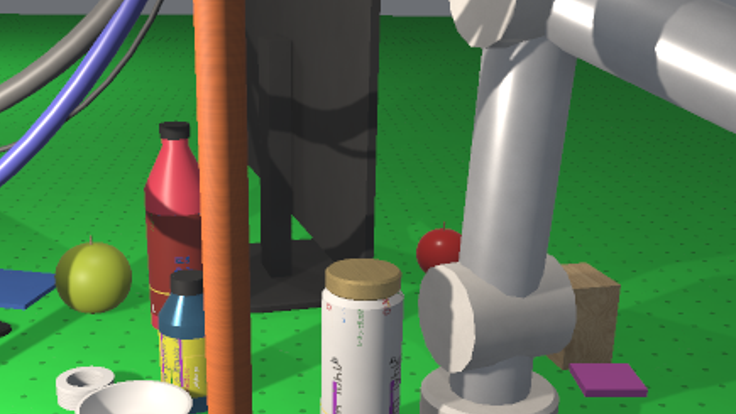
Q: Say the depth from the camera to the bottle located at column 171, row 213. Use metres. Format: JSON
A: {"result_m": 0.906}
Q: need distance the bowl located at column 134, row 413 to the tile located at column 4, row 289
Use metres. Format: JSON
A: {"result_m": 0.353}
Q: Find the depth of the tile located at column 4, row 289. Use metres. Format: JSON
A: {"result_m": 1.032}
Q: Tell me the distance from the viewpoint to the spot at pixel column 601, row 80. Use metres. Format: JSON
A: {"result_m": 2.828}
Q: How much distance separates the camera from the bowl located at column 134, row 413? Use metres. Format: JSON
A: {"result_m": 0.764}
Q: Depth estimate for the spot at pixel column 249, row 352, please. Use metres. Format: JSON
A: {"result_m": 0.530}
